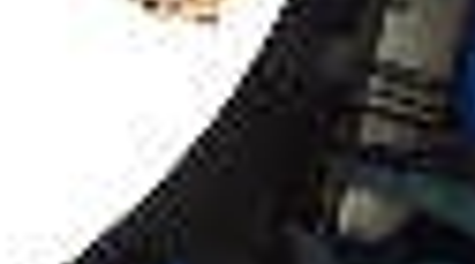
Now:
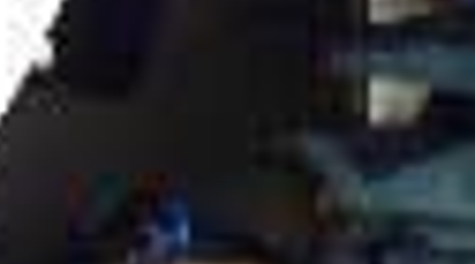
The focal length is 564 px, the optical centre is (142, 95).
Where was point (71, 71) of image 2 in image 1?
hidden
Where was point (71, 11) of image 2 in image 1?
hidden
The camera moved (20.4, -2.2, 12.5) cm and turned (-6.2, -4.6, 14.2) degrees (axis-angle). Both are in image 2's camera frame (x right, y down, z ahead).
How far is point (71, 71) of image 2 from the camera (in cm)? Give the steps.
In image 1: hidden, so can't triangulate
Estimated depth ≈ 119.9 cm
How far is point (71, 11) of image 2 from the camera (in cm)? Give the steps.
In image 1: hidden, so can't triangulate
Estimated depth ≈ 119.5 cm
